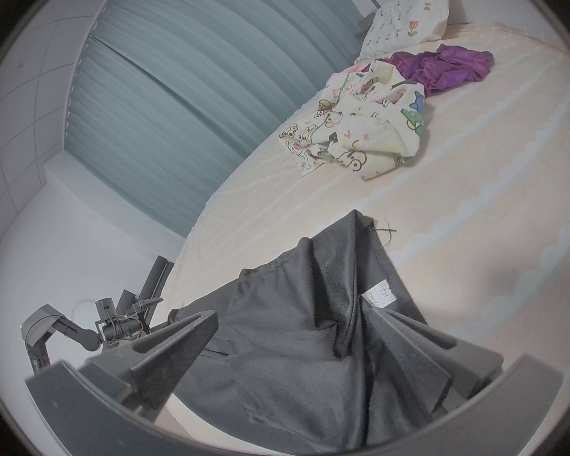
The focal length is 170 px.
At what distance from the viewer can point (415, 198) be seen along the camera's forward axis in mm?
136

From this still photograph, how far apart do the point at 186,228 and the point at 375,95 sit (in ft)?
8.428

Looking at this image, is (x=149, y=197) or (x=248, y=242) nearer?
(x=248, y=242)

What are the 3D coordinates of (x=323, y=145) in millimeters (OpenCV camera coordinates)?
(64, -137, 256)

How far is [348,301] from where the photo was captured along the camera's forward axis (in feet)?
0.395

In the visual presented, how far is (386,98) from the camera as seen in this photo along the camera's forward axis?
0.535 feet

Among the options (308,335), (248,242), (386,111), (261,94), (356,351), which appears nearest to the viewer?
(356,351)

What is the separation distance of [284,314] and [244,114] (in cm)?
156.7

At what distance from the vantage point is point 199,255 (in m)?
0.610

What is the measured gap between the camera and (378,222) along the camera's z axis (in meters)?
0.155

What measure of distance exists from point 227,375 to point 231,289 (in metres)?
0.136

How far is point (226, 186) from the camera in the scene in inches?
42.50

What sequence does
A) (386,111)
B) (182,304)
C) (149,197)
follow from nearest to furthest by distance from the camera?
1. (386,111)
2. (182,304)
3. (149,197)

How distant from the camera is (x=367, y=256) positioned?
0.143 metres

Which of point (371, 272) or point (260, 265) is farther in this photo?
point (260, 265)

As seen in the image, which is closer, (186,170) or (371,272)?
(371,272)

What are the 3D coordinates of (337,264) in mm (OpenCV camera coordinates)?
(47, 33, 145)

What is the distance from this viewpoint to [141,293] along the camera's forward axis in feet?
5.159

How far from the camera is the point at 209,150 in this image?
147.6 cm

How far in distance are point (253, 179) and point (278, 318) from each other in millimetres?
567

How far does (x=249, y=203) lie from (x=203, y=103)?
1.354 m

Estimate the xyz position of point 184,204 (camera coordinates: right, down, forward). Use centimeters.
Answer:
(-127.3, -30.3, 193.1)

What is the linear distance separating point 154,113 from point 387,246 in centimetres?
198.8
